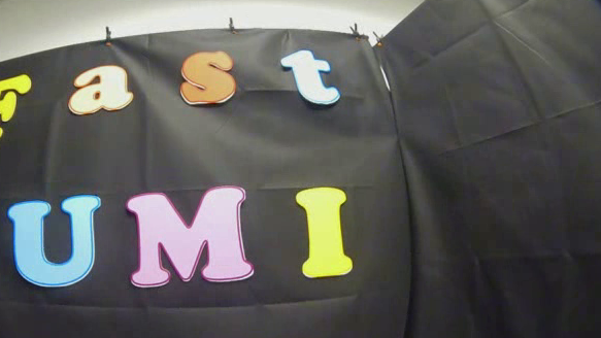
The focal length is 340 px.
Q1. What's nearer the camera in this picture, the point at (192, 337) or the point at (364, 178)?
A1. the point at (192, 337)

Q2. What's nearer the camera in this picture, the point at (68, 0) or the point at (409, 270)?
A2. the point at (409, 270)

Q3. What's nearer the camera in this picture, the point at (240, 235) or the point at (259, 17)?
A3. the point at (240, 235)

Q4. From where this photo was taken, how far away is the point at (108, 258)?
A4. approximately 76.8 centimetres

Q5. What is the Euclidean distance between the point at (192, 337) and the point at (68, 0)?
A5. approximately 232.6 centimetres

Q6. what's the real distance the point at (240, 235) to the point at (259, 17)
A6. approximately 122.5 centimetres

